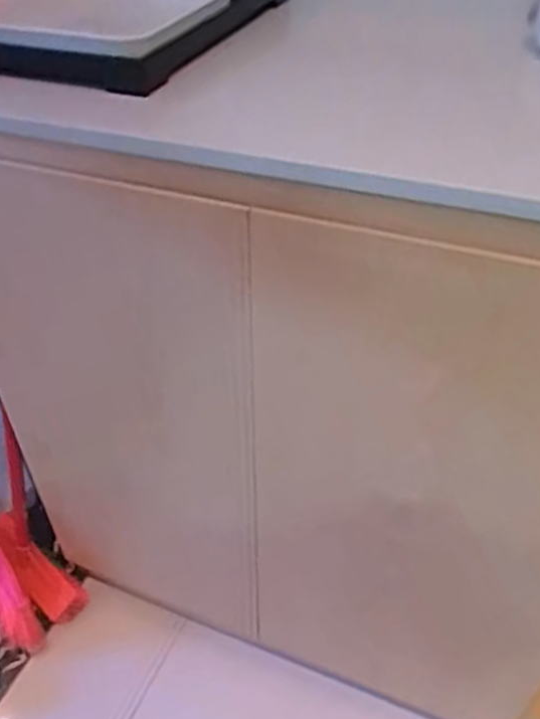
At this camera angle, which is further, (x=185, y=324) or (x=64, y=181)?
(x=185, y=324)

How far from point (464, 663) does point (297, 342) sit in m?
0.455

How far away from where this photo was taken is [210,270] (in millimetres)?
589

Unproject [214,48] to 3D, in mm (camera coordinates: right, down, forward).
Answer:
(-56, -306, 669)

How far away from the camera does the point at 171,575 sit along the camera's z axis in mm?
1023

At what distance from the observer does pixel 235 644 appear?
1042mm

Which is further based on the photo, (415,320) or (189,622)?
(189,622)

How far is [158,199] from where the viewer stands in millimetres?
540

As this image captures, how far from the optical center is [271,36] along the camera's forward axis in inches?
29.44

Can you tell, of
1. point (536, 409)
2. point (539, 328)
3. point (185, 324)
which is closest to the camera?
point (539, 328)

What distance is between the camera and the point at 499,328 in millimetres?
493

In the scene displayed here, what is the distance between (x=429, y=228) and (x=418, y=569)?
40.4 centimetres

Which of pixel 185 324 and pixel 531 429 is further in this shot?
pixel 185 324

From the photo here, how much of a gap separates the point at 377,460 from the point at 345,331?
0.135m

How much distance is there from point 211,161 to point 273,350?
0.186 m

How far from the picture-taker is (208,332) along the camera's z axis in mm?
662

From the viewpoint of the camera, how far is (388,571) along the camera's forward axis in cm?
72.6

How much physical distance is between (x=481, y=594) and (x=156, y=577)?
1.741 ft

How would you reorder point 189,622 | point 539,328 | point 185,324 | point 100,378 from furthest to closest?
point 189,622 → point 100,378 → point 185,324 → point 539,328

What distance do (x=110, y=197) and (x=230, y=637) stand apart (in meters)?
0.768

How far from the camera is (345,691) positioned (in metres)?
1.028

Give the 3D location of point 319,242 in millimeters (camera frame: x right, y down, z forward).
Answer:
(38, -91, 523)

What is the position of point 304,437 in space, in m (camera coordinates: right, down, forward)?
(0.032, 0.074, 0.608)
